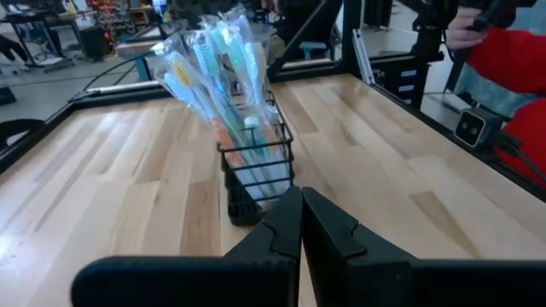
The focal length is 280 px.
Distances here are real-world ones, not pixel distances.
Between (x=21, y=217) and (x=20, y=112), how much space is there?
3.561 meters

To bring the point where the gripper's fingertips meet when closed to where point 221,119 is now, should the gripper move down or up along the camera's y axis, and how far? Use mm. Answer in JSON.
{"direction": "up", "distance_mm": 54}

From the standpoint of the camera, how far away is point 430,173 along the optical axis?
0.365 meters

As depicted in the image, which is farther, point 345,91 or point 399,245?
point 345,91

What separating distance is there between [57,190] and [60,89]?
4.112 m

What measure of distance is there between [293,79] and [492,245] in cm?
58.5

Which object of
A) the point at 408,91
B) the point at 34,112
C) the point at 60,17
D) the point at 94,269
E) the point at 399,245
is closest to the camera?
the point at 94,269

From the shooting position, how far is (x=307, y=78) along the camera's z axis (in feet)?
2.436

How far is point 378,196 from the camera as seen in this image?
338 mm

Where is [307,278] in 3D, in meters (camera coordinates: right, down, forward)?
(0.031, 0.114, 0.257)

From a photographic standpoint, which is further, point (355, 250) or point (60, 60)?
point (60, 60)

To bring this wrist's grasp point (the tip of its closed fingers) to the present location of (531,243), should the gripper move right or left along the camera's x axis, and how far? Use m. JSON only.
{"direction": "right", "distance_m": 0.238}

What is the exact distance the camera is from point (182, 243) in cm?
30.4

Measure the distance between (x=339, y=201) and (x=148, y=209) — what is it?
0.795 feet

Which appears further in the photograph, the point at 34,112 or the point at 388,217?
the point at 34,112

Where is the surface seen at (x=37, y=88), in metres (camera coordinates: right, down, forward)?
(-3.177, -0.903, 3.650)

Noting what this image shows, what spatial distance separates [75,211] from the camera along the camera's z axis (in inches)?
14.27

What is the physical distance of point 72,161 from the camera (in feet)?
1.565

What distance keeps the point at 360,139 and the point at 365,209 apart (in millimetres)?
164

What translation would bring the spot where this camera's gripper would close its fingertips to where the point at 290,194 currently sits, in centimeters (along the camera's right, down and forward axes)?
(-0.5, -0.5, -1.3)

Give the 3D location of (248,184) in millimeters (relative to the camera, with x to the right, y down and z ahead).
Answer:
(-27, 30, 290)

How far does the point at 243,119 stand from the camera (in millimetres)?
270

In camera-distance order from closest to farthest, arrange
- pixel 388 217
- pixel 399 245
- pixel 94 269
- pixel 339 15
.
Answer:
pixel 94 269
pixel 399 245
pixel 388 217
pixel 339 15

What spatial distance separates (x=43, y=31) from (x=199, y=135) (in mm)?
4986

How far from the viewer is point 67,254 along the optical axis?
304 mm

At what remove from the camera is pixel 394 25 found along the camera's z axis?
4236 mm

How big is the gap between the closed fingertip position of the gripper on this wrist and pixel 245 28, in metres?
0.191
